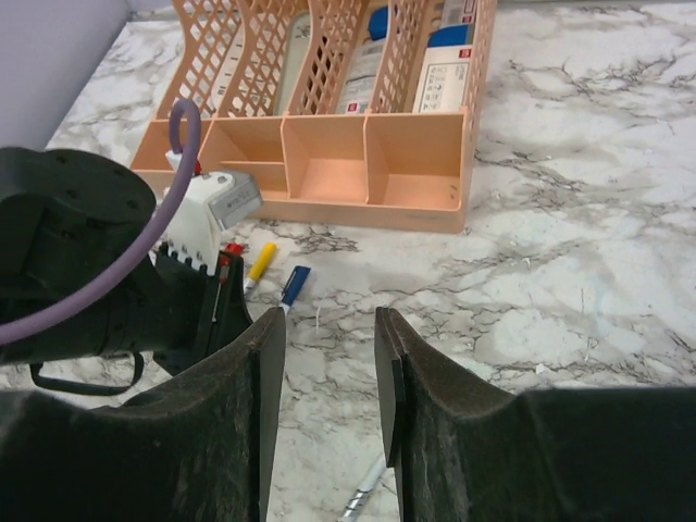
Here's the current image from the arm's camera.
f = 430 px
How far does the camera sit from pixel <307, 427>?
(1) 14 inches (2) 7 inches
(1) 14 inches

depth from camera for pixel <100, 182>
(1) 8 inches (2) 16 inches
(1) 8 inches

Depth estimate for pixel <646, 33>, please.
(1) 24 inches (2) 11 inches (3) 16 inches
(3) 16 inches

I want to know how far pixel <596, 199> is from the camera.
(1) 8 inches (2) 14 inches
(2) 14 inches

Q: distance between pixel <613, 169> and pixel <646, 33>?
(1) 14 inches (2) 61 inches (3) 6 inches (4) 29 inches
(3) 6 inches

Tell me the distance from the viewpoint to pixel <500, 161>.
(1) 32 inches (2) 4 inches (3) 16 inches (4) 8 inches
(3) 16 inches

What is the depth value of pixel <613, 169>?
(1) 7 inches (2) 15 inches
(2) 15 inches

